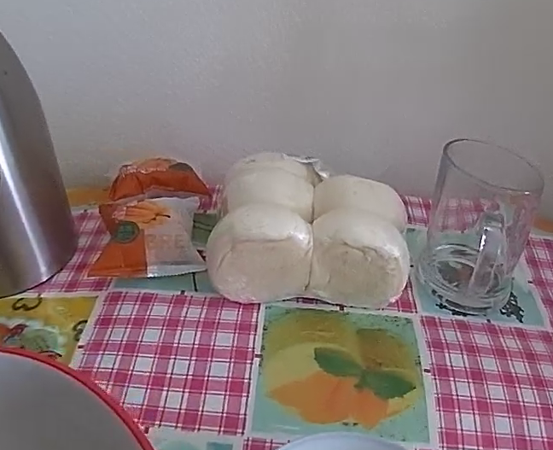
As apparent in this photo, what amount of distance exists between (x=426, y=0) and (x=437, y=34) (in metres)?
0.037

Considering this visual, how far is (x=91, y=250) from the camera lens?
1.513 ft

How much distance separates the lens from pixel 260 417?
0.310 metres

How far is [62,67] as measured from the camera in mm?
514

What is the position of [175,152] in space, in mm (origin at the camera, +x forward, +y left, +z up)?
(572, 107, 83)

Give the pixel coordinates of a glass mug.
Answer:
(479, 233)

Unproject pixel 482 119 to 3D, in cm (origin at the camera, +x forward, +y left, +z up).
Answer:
(53.7, -22.4, 12.8)

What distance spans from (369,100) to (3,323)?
0.411 metres

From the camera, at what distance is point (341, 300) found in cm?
39.1

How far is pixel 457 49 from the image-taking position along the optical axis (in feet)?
1.636

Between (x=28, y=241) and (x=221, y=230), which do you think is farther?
(x=28, y=241)

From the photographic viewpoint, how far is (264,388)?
12.87 inches

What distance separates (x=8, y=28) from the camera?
0.483m

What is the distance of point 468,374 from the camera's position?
345 mm

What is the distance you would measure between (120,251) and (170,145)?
0.658ft

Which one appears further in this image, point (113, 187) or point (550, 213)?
point (550, 213)

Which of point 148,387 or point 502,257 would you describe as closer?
point 148,387

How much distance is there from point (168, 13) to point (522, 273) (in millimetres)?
408
